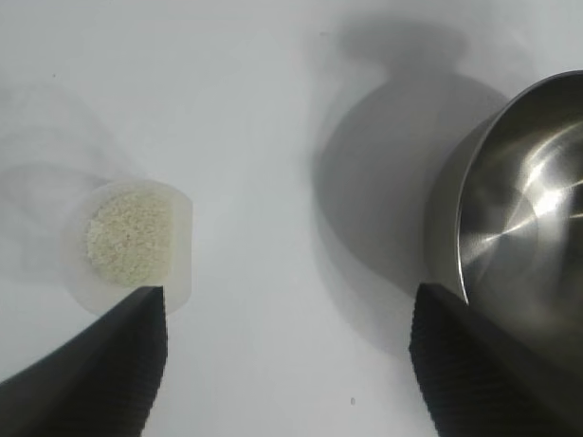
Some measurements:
camera proximity the bowl at (526, 209) vs the scoop at (133, 241) = the scoop
camera proximity the point at (480, 409) vs the point at (36, 258) = the point at (480, 409)
camera proximity the point at (89, 29) vs the point at (360, 287) = the point at (89, 29)
the point at (192, 230) ↔ the bowl at (526, 209) distance = 0.25 metres
camera-to-point at (399, 344) distance = 0.36 metres
measured depth of the point at (192, 230) = 0.32 metres
